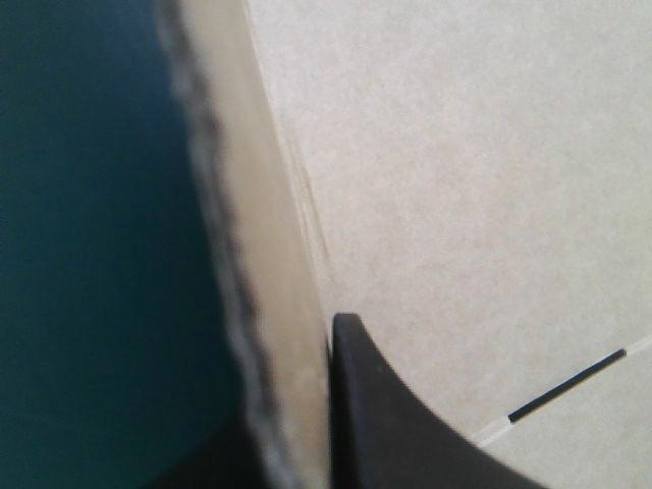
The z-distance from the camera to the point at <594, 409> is 22.0 cm.
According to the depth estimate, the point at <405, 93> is 18.5 cm from the camera.
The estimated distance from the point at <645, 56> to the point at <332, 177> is 12.9 cm.
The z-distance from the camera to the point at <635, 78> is 19.7 cm.
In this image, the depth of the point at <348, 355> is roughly 9.5 cm.
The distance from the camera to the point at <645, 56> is 19.6 cm.
